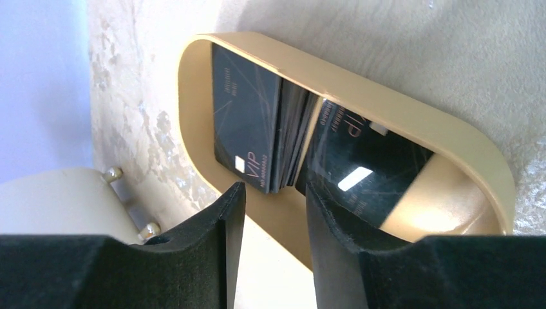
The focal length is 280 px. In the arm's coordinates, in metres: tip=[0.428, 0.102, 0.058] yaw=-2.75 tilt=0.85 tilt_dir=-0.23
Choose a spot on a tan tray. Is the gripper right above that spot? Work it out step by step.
Tan tray: at (469, 156)
Going straight down, the gripper lands at: (312, 166)
Error right in the image ≈ 0.078 m
Error up in the image ≈ 0.039 m
Image right, in the arm's axes = (cos(yaw), sin(yaw)) = (cos(-2.75), sin(-2.75)) = (-0.924, -0.382)
Image up, in the arm's axes = (-sin(yaw), cos(yaw)) = (0.382, -0.924)
Move = error right × image right + error up × image up = 0.078 × (-0.924, -0.382) + 0.039 × (0.382, -0.924) = (-0.057, -0.066) m
Goal = tip + move = (0.428, 0.102) + (-0.057, -0.066) = (0.371, 0.036) m
Distance to move = √((-0.057)² + (-0.066)²) = 0.087 m
Lined up (within 0.02 m)? 0.087 ≥ 0.02, so no
